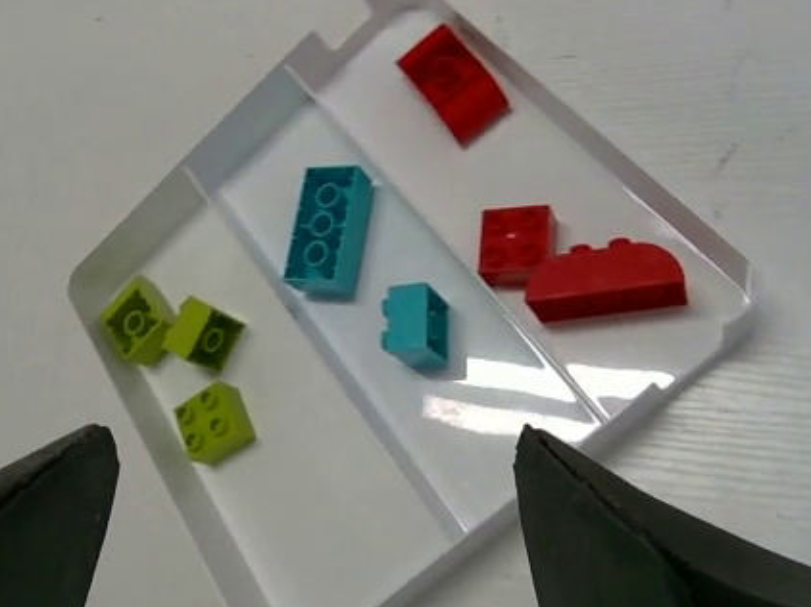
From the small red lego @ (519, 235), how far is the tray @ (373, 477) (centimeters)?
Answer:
13.2 cm
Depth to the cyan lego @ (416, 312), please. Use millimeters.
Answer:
340 mm
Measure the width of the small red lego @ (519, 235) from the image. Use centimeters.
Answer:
3.1 cm
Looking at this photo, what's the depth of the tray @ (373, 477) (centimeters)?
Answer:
36.3 cm
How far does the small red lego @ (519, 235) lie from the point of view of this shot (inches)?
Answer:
13.4 in
